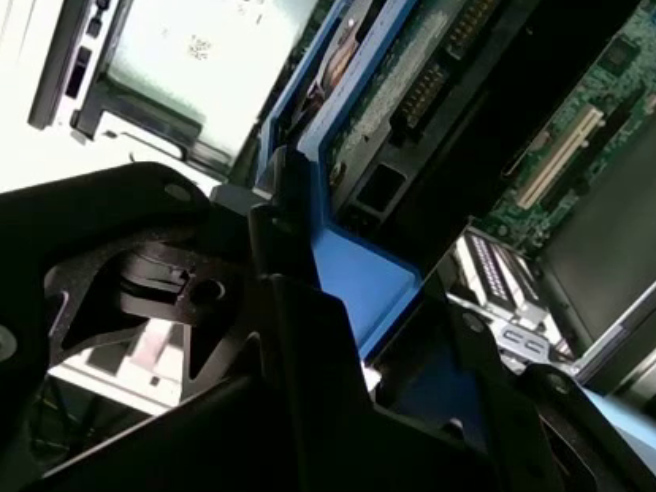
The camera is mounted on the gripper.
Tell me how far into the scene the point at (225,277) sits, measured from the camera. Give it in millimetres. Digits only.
111
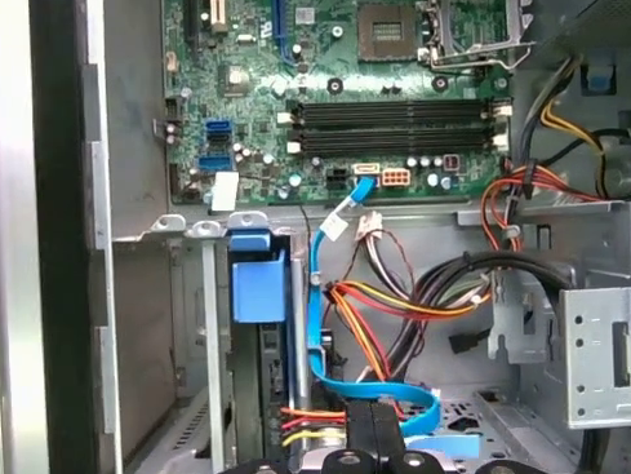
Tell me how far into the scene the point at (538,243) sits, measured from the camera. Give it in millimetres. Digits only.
326
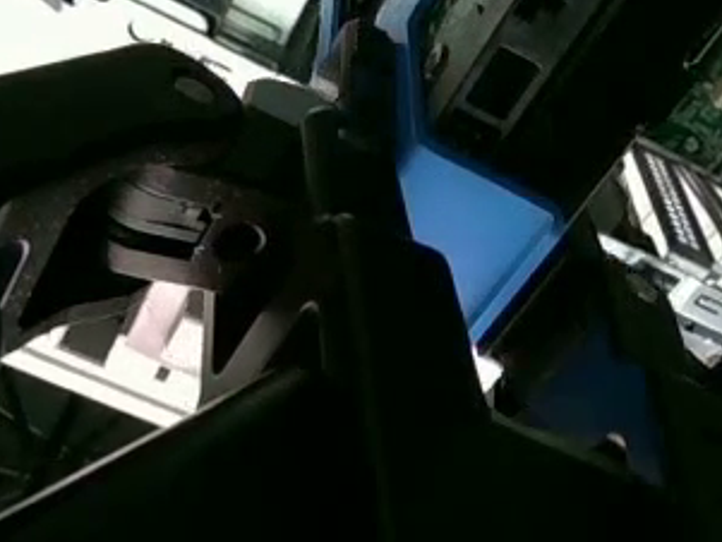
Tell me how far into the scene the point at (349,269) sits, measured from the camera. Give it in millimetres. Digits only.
91
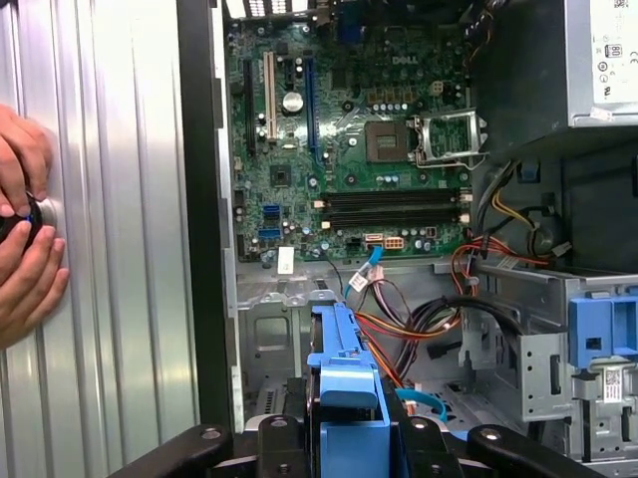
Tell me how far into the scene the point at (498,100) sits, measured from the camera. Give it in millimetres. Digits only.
358
